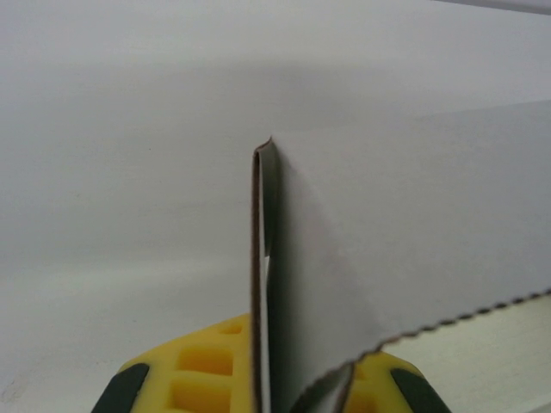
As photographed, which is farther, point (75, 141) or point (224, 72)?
point (224, 72)

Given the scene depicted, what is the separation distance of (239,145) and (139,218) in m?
0.10

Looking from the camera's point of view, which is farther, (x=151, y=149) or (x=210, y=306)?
(x=151, y=149)

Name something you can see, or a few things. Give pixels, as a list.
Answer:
- paper box [405,232]

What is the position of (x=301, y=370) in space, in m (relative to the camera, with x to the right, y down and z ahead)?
(0.005, 0.031, 0.063)

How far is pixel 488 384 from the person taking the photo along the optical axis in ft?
0.89

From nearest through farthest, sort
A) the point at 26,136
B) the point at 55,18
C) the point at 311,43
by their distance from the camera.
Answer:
the point at 26,136, the point at 55,18, the point at 311,43

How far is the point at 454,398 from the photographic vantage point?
10.28 inches

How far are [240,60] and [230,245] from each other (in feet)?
0.61

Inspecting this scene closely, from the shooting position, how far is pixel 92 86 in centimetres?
28.3

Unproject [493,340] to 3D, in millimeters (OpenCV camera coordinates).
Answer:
(189, 115, 286)

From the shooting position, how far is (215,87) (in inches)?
12.30

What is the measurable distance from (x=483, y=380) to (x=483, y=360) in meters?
0.02

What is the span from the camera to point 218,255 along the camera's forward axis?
0.847ft

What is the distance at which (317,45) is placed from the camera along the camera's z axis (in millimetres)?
363

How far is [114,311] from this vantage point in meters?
0.23

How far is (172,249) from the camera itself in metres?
0.25

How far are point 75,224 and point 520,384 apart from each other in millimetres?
374
